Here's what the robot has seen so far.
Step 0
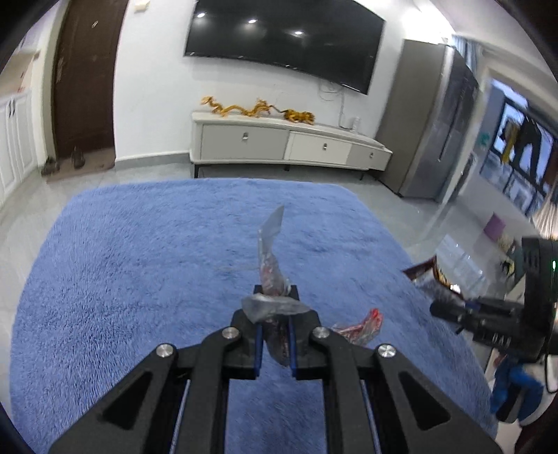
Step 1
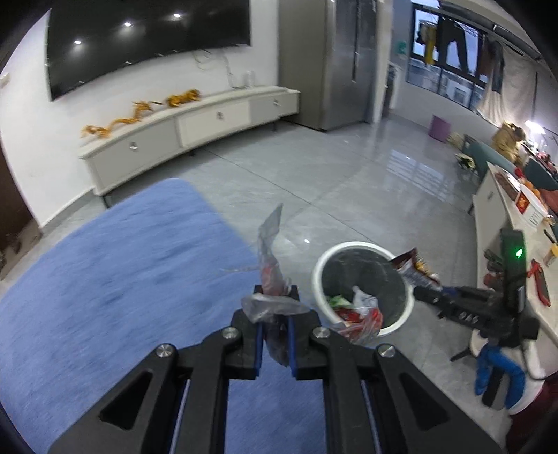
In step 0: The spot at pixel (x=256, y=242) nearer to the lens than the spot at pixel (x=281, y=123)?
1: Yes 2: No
1
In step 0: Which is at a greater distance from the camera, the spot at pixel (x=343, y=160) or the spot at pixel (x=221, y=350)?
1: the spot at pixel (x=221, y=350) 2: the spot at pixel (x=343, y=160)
2
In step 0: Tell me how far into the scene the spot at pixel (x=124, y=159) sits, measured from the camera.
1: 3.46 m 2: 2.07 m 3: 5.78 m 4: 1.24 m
4
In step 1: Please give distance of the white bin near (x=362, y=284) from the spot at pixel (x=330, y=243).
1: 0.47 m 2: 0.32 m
2
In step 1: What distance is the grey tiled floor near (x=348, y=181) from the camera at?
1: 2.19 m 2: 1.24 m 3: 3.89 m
2
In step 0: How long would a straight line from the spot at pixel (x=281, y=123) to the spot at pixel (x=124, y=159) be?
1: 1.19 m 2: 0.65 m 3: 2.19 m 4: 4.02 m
1
